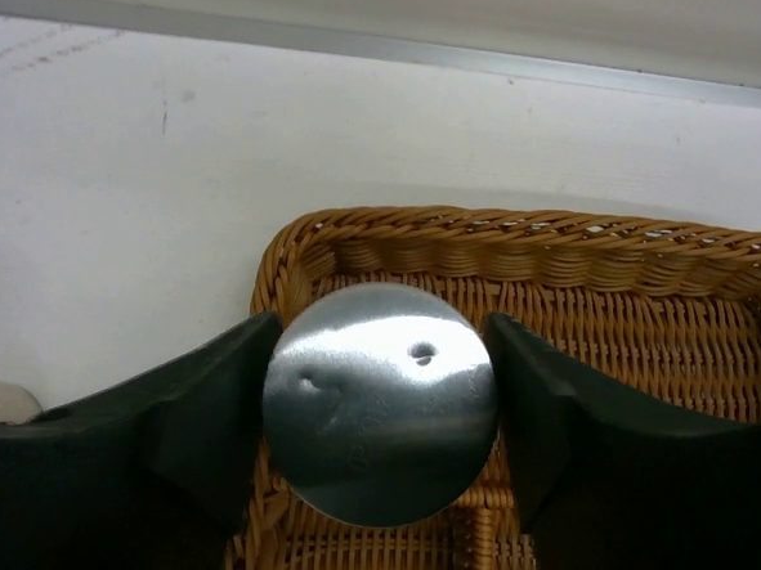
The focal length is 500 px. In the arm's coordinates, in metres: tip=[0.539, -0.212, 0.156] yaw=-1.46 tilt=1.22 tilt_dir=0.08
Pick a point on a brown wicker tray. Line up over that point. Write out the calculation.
Brown wicker tray: at (697, 313)
Spot straight below the gripper: (381, 324)
Gap right in the image: about 0.186 m
Gap up in the image: about 0.035 m
Image right, in the arm's axes = (cos(yaw), sin(yaw)) = (cos(-1.46), sin(-1.46)) = (0.111, -0.994)
Image up, in the arm's axes = (-sin(yaw), cos(yaw)) = (0.994, 0.111)
Move = gap right * image right + gap up * image up = 0.186 * (0.111, -0.994) + 0.035 * (0.994, 0.111) = (0.055, -0.181) m
Goal = tip + move = (0.539, -0.212) + (0.055, -0.181) = (0.594, -0.393) m
Length of the move = sqrt(0.055^2 + (-0.181)^2) = 0.189 m
Lined up before moving (within 0.02 m)? 0.189 >= 0.02, so no
